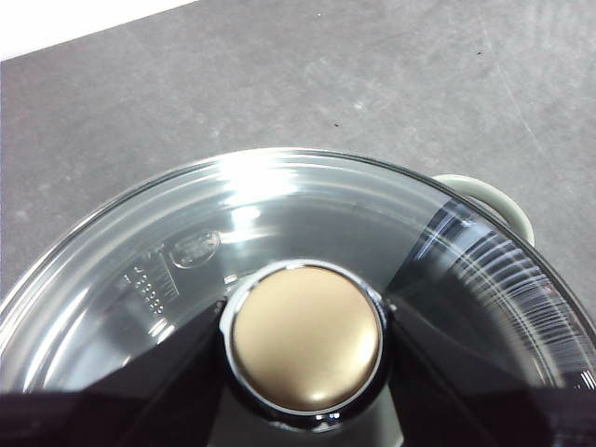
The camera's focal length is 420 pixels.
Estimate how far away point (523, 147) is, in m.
0.42
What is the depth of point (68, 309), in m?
0.17
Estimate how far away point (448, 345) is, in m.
0.10
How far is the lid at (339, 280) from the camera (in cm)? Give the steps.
Actual span ≈ 22.3 cm
Edge pixels: (20, 280), (558, 280)
Apparent span = 558 - 20 = 538 px
Distance from the camera = focal length × actual span / apparent span = 420 × 22.3 / 538 = 17.4 cm
